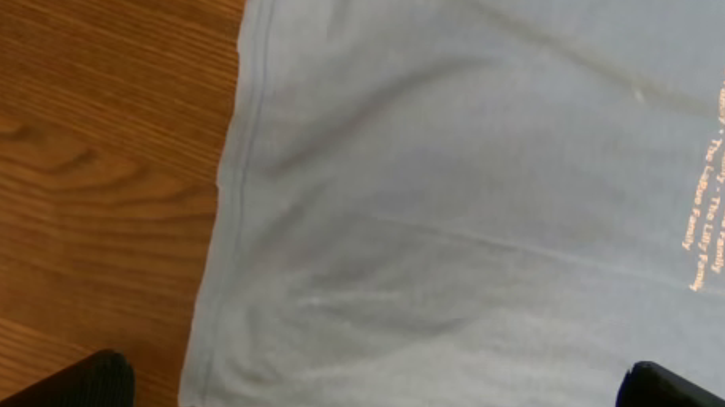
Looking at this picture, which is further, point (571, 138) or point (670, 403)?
point (571, 138)

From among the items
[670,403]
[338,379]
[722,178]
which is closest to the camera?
[670,403]

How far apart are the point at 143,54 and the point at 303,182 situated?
0.108 m

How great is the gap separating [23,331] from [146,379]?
0.081m

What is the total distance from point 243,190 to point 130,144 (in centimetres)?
6.7

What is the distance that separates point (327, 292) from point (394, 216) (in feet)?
0.192

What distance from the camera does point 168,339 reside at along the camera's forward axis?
31.0cm

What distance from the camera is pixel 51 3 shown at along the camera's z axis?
0.898 feet

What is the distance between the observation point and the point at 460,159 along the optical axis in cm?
26.9

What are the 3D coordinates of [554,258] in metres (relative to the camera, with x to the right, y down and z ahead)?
(0.104, 0.030, 0.275)

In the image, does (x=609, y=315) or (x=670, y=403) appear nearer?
(x=670, y=403)

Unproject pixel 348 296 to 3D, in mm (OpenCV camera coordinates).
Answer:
(-8, 53, 292)

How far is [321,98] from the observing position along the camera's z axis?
0.885 feet

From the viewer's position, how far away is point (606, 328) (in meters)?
0.280

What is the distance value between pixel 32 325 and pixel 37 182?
3.54 inches

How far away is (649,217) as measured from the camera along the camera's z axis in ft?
0.868

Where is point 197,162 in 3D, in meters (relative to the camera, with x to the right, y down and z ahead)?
(-0.090, -0.023, 0.284)

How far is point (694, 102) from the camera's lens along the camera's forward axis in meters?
0.250

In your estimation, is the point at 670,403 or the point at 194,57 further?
the point at 194,57

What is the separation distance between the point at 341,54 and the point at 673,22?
164 mm

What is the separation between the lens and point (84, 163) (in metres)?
0.291

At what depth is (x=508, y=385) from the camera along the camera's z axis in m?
0.293

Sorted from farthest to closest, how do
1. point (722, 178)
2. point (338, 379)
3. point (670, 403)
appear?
point (338, 379) → point (722, 178) → point (670, 403)
